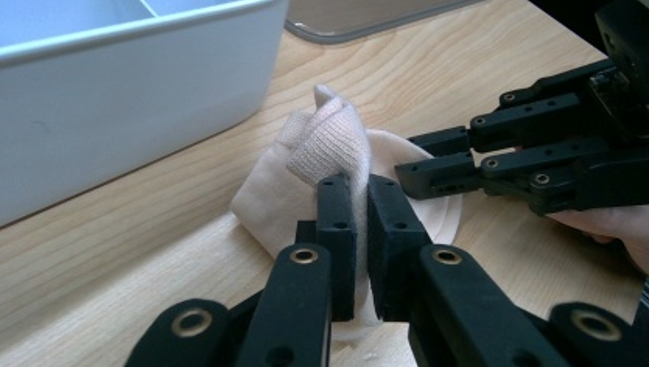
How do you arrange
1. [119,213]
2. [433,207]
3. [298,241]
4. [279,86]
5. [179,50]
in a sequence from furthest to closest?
[279,86] > [433,207] > [119,213] > [179,50] > [298,241]

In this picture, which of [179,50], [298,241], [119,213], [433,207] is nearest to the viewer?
[298,241]

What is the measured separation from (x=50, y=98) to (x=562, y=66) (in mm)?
425

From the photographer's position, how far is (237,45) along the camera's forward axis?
0.136 m

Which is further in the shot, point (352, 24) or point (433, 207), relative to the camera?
point (352, 24)

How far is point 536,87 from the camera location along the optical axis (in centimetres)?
17.7

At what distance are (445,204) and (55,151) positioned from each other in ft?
0.593

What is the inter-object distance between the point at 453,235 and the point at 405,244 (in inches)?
4.85

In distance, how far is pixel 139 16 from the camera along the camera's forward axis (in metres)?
0.146

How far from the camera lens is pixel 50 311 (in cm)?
12.2

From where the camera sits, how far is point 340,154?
106 millimetres

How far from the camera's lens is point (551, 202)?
0.486ft

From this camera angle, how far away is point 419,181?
0.175m

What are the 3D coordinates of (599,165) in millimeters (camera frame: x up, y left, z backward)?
(7, -110, -134)

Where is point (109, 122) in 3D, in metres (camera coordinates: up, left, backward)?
(0.023, 0.079, -0.123)

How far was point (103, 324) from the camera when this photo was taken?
4.89 inches

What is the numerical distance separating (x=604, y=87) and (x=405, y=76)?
130 mm

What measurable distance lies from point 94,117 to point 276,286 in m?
0.099

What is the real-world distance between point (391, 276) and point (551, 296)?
0.530 ft

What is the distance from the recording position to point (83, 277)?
0.130 metres

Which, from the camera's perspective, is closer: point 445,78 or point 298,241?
point 298,241

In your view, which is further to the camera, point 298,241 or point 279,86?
point 279,86

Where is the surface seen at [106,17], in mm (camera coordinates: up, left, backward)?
(83, 109, -167)
